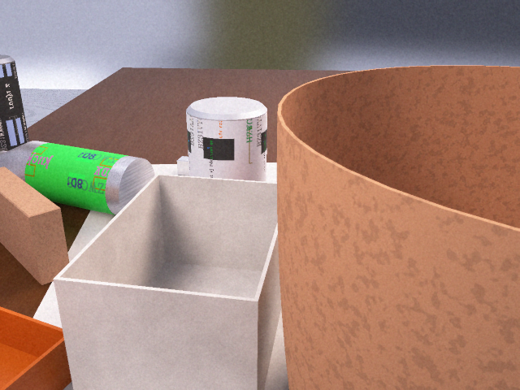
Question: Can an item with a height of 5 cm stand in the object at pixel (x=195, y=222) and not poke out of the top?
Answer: yes

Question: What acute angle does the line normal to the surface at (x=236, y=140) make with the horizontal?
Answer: 0 deg

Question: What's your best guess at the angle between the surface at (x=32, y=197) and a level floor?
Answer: 0 deg

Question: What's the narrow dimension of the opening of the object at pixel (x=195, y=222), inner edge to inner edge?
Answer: 10 cm

